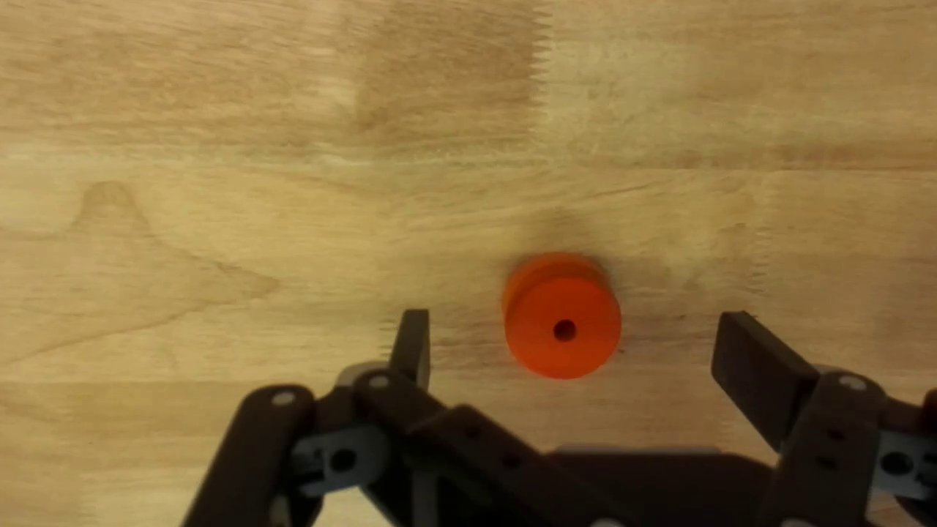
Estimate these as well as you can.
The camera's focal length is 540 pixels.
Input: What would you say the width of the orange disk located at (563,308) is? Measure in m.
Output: The width across the orange disk located at (563,308) works out to 0.036 m.
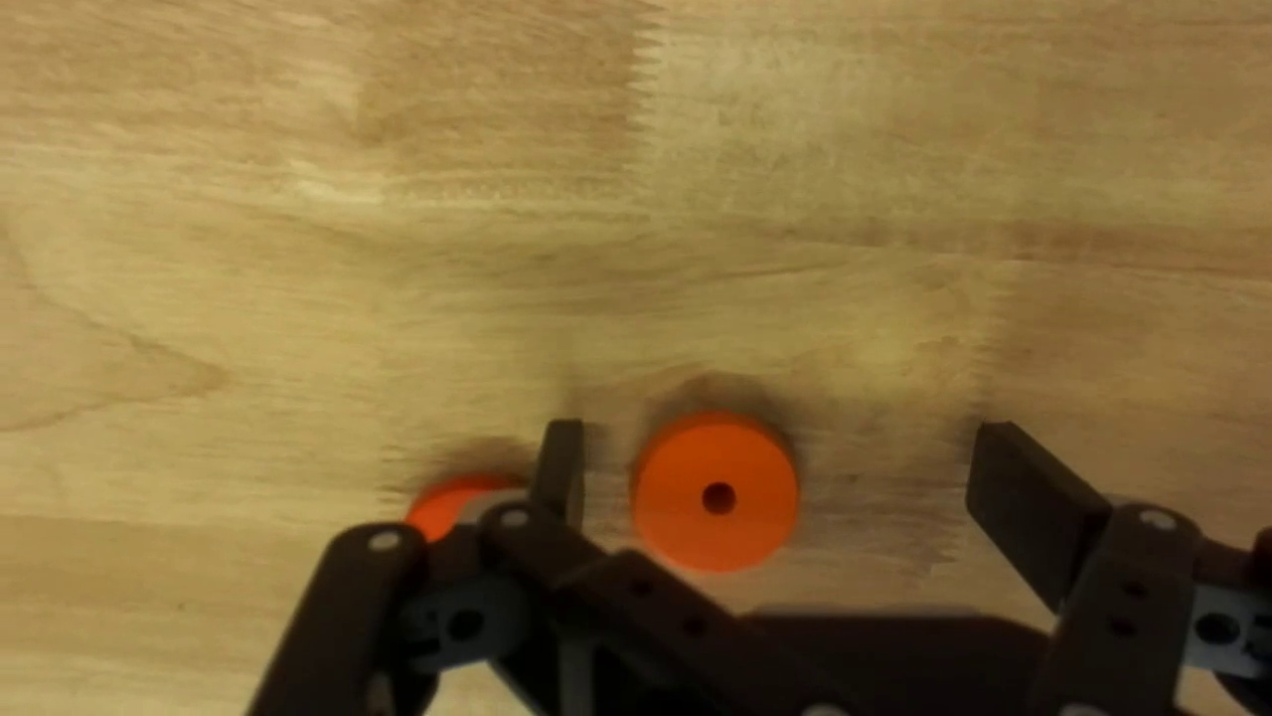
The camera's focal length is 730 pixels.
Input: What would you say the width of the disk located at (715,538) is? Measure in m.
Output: The width across the disk located at (715,538) works out to 0.036 m.
